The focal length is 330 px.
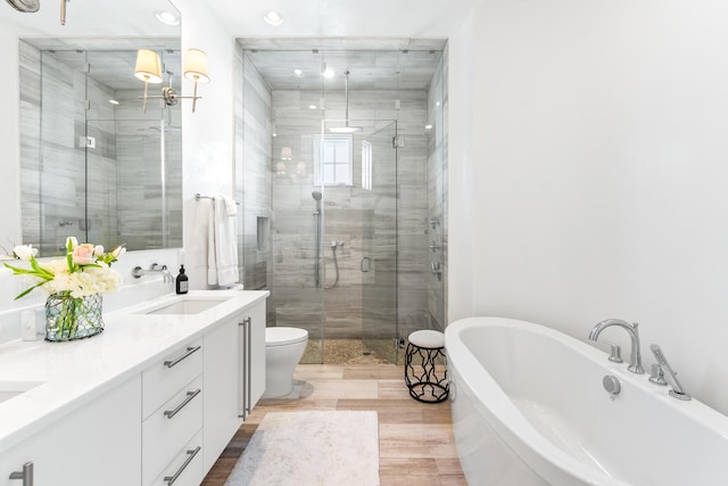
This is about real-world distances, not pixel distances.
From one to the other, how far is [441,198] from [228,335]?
2116 millimetres

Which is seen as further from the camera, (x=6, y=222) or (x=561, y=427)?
(x=561, y=427)

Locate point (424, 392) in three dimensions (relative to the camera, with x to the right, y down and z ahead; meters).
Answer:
(0.46, 1.12, 2.49)

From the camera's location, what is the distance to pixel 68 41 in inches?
51.5

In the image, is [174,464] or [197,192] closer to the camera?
[174,464]

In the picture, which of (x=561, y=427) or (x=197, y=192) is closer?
(x=561, y=427)

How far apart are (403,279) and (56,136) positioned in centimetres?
259

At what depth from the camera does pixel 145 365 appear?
948 mm

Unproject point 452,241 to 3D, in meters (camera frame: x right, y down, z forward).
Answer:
(0.74, -0.01, 2.77)

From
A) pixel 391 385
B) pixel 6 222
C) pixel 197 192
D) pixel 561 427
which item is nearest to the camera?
pixel 6 222

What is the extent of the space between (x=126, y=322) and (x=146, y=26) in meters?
1.51

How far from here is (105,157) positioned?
58.2 inches

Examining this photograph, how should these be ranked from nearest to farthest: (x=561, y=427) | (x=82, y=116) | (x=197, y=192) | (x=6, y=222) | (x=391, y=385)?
(x=6, y=222), (x=82, y=116), (x=561, y=427), (x=197, y=192), (x=391, y=385)

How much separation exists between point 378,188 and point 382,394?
1.82 metres

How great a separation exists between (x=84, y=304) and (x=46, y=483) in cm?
64

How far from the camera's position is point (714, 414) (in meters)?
1.13

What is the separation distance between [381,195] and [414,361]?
1582mm

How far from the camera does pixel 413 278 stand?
3.19 meters

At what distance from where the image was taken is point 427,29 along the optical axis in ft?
8.69

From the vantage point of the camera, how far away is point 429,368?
2.94 metres

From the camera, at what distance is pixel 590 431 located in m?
1.60

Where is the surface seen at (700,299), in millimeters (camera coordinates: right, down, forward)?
(1391, 235, 1371)

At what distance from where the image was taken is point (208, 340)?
1.33m
